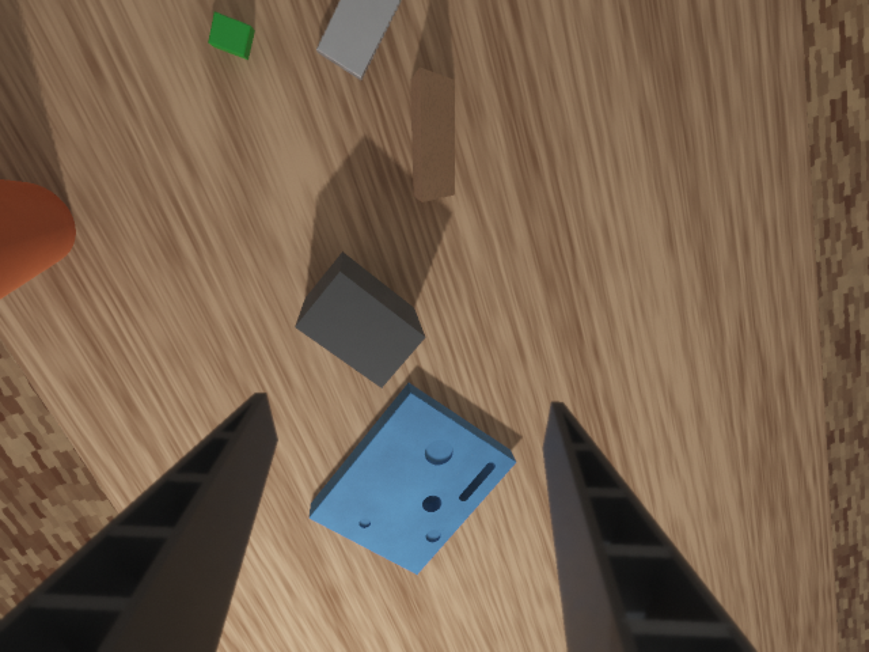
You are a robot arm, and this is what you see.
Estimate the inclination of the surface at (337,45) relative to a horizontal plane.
0°

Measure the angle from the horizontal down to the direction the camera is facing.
70°

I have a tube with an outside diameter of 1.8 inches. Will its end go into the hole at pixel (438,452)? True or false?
false

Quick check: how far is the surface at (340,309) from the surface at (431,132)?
5.2 inches

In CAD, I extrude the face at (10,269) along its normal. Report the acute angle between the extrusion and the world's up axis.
83°

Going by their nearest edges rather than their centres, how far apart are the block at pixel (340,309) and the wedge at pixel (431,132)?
2.7 inches

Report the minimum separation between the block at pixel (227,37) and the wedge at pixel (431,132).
4.3 inches

